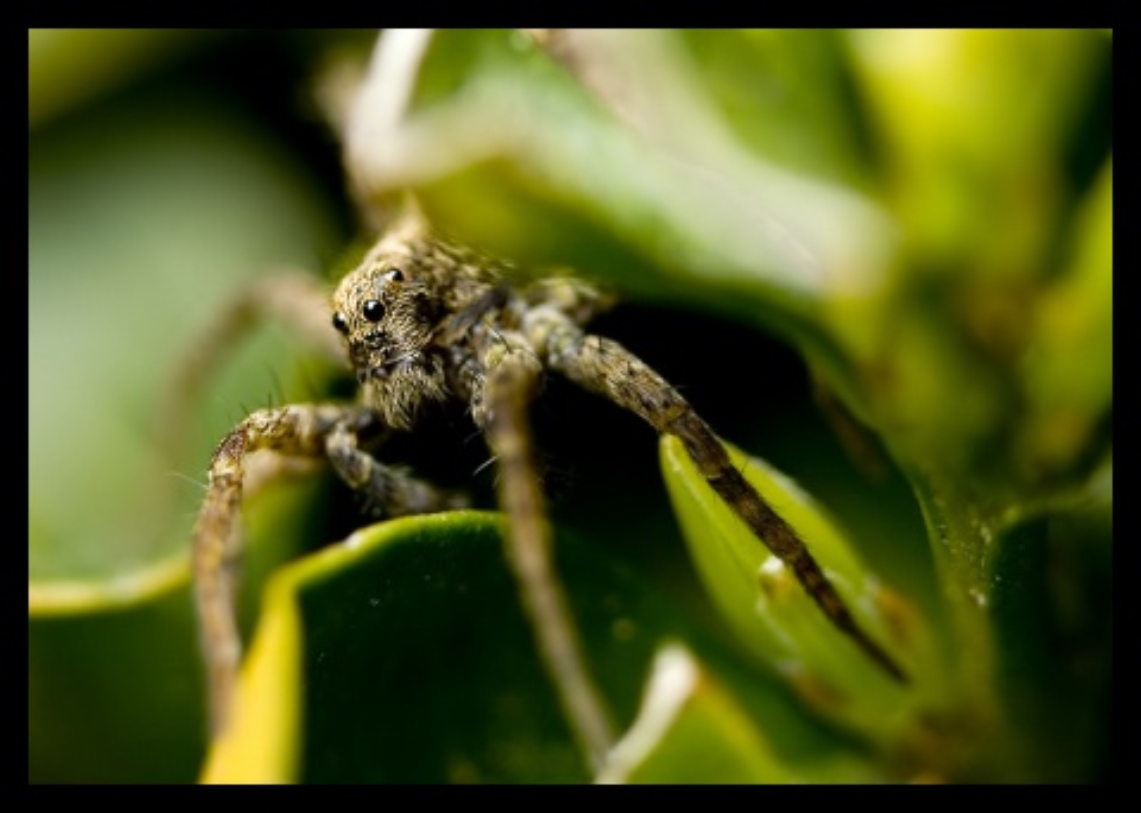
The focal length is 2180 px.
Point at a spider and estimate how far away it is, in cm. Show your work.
Pixel: (486, 374)
Edge pixels: (229, 431), (885, 652)
Span in the image = √((885 − 229)² + (652 − 431)²) = 692 px
True span ≈ 1.4 cm
Depth = focal length × true span / span in the image = 2180 × 1.4 / 692 = 4.4 cm
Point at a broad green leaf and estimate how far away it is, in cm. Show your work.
Pixel: (464, 669)
Edge pixels: (250, 654), (868, 769)
Span in the image = √((868 − 250)² + (769 − 654)²) = 629 px
True span ≈ 1.2 cm
Depth = focal length × true span / span in the image = 2180 × 1.2 / 629 = 4.2 cm
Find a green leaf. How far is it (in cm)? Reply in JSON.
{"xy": [792, 607], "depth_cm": 3.9}
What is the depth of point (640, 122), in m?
0.036
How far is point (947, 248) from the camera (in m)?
0.038
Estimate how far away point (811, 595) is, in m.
0.039
